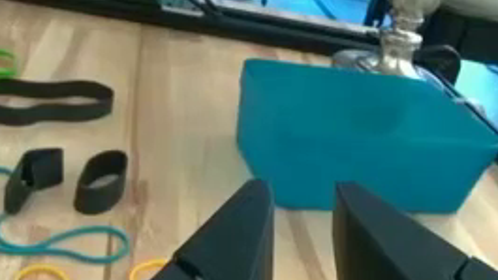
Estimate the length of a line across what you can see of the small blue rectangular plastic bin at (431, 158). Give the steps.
Real size ~ 19.6 cm
Edge pixels: (237, 131), (497, 151)
Size in pixels = sqrt((497 - 237)**2 + (151 - 131)**2) = 261 px
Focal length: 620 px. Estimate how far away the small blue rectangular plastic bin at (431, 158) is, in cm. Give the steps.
Depth = focal length * real size / size in pixels = 620 * 19.6 / 261 = 46.6 cm
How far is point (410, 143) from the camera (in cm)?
42.9
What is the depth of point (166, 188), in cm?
42.2
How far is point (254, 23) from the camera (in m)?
0.783
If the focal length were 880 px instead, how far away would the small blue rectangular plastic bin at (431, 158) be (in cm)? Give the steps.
Depth = focal length * real size / size in pixels = 880 * 19.6 / 261 = 66.1 cm
